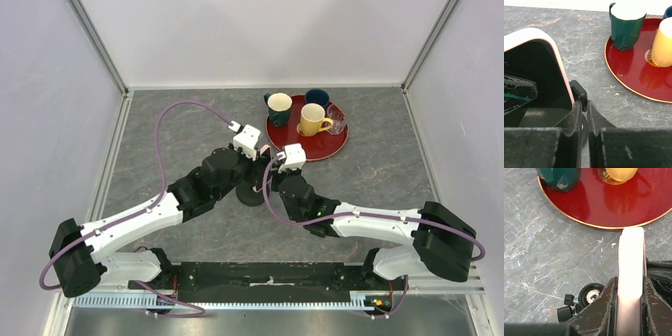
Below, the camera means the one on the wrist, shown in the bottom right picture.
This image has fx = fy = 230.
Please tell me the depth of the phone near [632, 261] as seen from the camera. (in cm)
11.4
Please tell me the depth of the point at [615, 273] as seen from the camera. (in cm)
39.0
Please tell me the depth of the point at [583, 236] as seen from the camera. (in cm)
42.6
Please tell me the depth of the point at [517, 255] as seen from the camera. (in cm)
42.5
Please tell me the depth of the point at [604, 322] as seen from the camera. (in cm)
8.1
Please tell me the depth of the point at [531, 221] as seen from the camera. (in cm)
45.1
